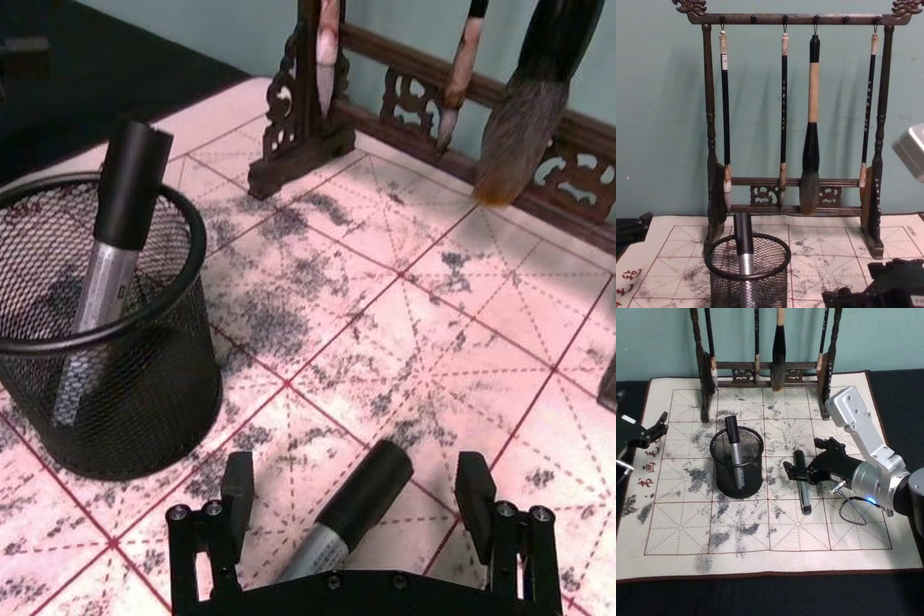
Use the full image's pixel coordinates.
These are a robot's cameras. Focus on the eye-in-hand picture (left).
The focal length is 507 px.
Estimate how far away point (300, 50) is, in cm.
30.7
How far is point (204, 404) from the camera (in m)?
0.226
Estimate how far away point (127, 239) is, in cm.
18.8
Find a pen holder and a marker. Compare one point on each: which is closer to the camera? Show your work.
Pen holder: pixel (16, 365), depth ≈ 15.8 cm
Marker: pixel (353, 502), depth ≈ 20.2 cm
Comparison: 15.8 < 20.2
Closer to the camera: pen holder
